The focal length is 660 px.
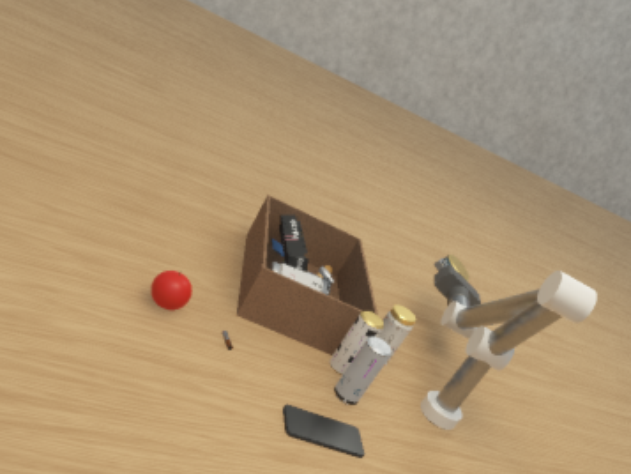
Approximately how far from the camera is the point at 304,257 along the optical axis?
1411 mm

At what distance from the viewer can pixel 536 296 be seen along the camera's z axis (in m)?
1.160

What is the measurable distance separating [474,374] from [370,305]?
25.5 cm

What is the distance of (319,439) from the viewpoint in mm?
1079

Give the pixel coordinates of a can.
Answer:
(354, 340)

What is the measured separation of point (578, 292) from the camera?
1079mm

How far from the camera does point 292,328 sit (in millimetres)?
1318

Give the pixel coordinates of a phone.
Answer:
[322,430]

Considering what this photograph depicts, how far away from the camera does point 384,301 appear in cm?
171.7

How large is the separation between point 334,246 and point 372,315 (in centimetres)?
40.4

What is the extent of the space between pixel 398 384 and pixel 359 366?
22.8cm

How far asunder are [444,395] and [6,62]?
1439mm

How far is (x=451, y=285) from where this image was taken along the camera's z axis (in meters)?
1.632

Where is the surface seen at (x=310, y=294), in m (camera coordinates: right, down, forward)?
(-0.010, 0.113, 1.287)

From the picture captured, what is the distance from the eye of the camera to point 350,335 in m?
1.278

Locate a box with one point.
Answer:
(294, 243)

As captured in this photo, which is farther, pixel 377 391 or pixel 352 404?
pixel 377 391

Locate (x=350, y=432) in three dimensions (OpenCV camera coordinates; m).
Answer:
(0.063, 0.345, 1.140)
